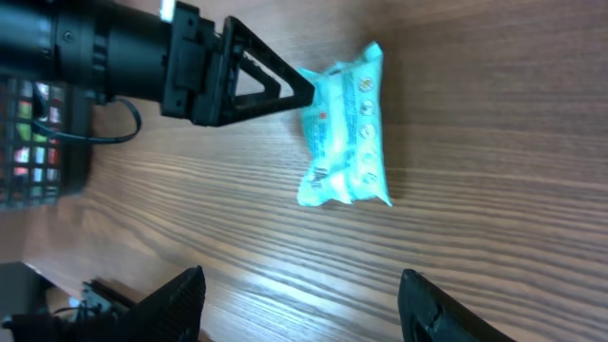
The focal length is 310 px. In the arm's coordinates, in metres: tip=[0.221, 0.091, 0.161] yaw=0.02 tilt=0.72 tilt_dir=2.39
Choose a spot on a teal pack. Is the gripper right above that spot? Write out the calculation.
Teal pack: pixel (345, 177)
Spot straight below the gripper: (419, 223)
Error right in the image ≈ -0.052 m
Error up in the image ≈ 0.037 m
Image right, in the arm's axes = (cos(yaw), sin(yaw)) = (cos(0.02), sin(0.02)) = (1.000, 0.020)
Image up, in the arm's axes = (-sin(yaw), cos(yaw)) = (-0.020, 1.000)
Move = error right × image right + error up × image up = -0.052 × (1.000, 0.020) + 0.037 × (-0.020, 1.000) = (-0.053, 0.036) m
Goal = tip + move = (0.221, 0.091) + (-0.053, 0.036) = (0.168, 0.127) m
Length of the move = √((-0.053)² + 0.036²) = 0.064 m
Lined up (within 0.02 m)? 0.064 ≥ 0.02, so no
